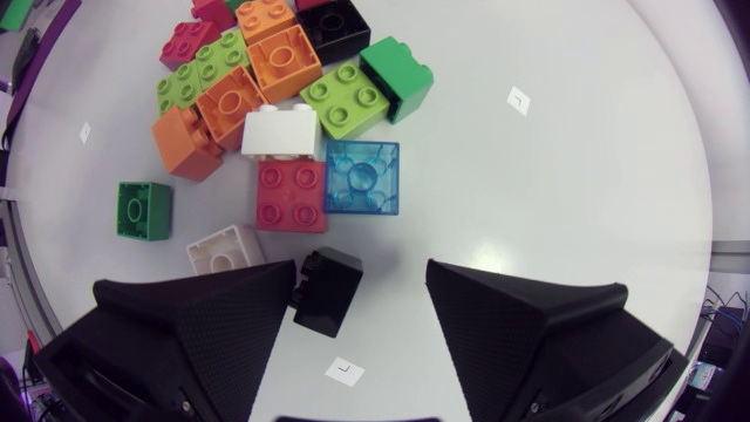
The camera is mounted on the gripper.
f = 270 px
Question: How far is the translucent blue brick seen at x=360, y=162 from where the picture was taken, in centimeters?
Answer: Maybe 11.5 cm.

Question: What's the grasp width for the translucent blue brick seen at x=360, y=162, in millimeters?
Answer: It measures about 31 mm.

